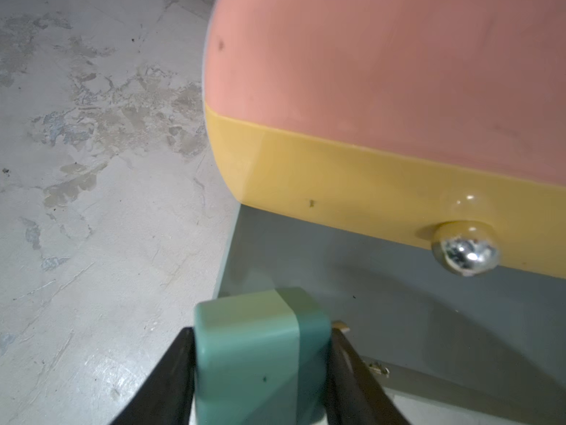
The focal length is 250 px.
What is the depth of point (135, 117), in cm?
29.8
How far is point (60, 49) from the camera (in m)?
0.335
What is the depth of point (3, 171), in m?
0.281
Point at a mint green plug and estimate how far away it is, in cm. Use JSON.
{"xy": [257, 351], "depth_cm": 8.0}
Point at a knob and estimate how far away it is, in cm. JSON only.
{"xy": [465, 249], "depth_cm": 9.8}
